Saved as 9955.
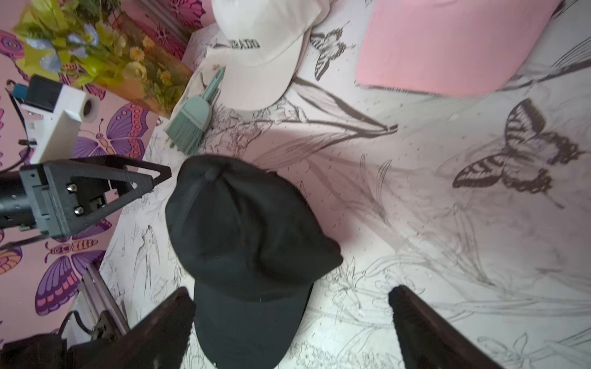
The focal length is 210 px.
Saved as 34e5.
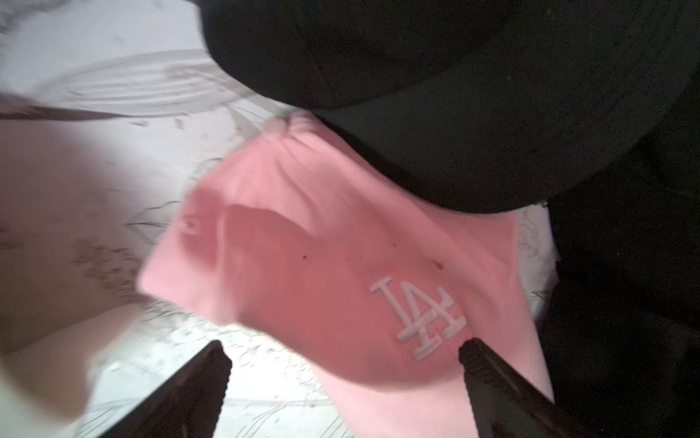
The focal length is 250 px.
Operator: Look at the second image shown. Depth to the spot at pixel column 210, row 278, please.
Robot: 11.2 centimetres
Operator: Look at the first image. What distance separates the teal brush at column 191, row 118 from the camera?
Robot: 46.8 centimetres
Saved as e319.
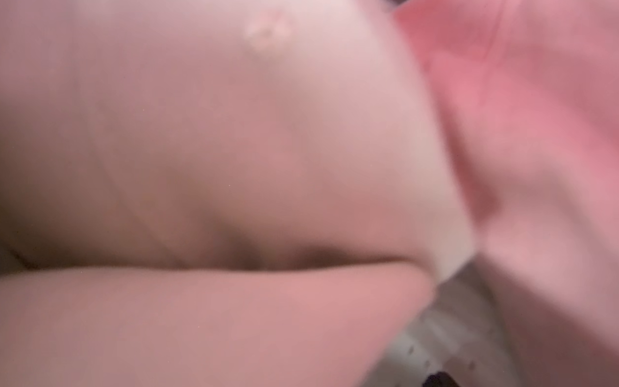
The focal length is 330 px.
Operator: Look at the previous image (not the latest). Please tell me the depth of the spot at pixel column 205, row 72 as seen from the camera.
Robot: 15.2 centimetres
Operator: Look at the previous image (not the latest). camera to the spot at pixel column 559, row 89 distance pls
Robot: 11.4 centimetres
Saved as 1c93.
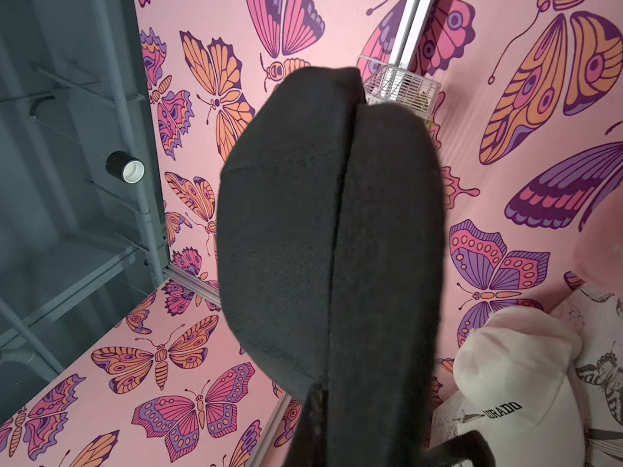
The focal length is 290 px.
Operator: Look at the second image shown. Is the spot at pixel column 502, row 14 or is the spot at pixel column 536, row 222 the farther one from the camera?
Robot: the spot at pixel column 536, row 222
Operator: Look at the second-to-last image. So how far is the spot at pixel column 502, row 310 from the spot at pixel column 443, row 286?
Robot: 1.7 centimetres
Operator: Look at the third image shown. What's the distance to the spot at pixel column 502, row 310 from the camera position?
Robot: 9.5 centimetres
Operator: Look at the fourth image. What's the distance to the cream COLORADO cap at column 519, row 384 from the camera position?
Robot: 38.0 centimetres
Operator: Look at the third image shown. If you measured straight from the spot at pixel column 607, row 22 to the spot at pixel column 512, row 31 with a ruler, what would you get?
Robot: 2.1 centimetres
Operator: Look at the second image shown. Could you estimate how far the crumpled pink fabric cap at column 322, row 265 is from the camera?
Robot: 13.1 centimetres
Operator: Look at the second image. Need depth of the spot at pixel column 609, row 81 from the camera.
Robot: 11.1 centimetres
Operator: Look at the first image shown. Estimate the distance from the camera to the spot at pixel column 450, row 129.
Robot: 20.9 centimetres
